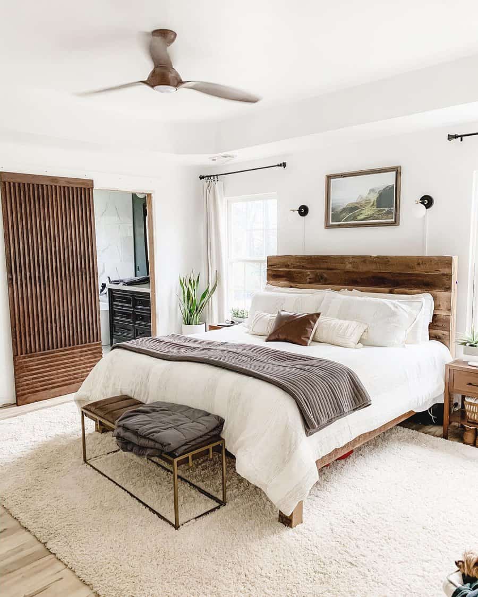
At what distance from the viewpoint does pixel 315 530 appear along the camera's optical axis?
2.38 m

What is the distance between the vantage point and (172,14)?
249 centimetres

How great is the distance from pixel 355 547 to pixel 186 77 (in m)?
3.17

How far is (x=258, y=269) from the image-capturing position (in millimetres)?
5539

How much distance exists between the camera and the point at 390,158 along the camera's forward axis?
4188mm

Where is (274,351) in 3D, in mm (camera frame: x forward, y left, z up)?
(3314, -252, -373)

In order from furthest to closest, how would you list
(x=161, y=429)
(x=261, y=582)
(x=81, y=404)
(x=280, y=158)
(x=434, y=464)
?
(x=280, y=158), (x=81, y=404), (x=434, y=464), (x=161, y=429), (x=261, y=582)

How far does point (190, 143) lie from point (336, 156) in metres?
1.48

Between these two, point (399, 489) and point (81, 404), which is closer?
point (399, 489)

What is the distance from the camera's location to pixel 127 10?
2443 mm

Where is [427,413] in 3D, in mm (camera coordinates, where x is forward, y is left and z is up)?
(3857, -1541, -939)

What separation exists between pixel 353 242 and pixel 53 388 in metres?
3.23

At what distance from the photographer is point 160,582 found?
6.62ft

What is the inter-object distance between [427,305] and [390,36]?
6.55ft

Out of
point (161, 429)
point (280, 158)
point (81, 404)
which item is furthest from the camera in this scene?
point (280, 158)

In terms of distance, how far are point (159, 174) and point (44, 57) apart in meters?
2.40

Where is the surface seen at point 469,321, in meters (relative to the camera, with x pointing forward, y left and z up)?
(3.85, -1.88, -0.19)

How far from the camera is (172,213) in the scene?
554 centimetres

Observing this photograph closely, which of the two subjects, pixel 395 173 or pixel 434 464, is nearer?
pixel 434 464

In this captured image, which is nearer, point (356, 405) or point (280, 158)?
point (356, 405)

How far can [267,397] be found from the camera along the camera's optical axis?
2.53m

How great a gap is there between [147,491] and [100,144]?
3.15 meters

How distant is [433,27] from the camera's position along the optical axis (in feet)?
8.79
